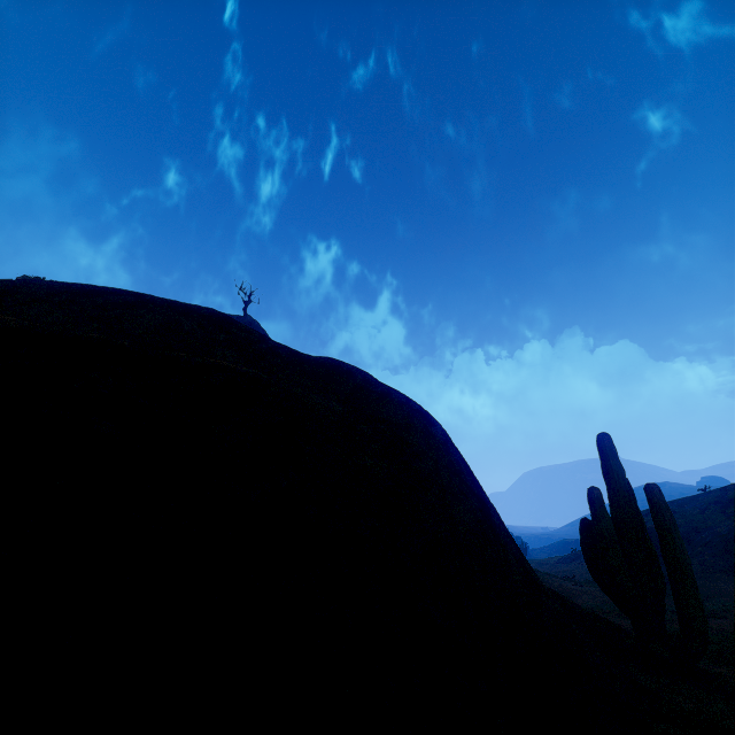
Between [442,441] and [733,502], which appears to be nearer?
[442,441]

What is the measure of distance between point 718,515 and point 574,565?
11344mm

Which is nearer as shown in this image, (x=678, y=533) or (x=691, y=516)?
(x=678, y=533)

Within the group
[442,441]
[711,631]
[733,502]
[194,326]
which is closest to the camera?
[442,441]

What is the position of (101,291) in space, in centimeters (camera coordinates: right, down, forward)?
(-491, -141, 679)

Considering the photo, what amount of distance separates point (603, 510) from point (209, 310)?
903cm

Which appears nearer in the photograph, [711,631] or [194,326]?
[194,326]

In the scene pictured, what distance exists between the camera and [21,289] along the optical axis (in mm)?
6027

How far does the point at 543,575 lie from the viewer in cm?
1897

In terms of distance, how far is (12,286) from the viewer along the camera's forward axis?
6.09 m

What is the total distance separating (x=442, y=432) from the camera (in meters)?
6.76

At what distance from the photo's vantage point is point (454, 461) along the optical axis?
6113mm

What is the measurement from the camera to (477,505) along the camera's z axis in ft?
18.3

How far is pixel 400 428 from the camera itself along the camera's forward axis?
581 centimetres

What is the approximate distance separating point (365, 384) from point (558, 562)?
43.4 metres

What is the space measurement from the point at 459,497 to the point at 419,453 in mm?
854

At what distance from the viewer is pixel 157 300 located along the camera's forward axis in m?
7.62

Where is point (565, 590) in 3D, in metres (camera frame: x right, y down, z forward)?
(9.03, 10.18, 16.75)

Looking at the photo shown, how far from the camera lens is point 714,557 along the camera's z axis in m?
20.8

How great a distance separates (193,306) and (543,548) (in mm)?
89571

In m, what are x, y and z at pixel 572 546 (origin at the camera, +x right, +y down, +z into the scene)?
(40.65, 35.41, 72.88)

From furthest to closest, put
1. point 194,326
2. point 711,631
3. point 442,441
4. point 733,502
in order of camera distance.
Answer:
point 733,502 > point 711,631 > point 194,326 > point 442,441

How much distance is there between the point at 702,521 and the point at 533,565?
18.3 meters
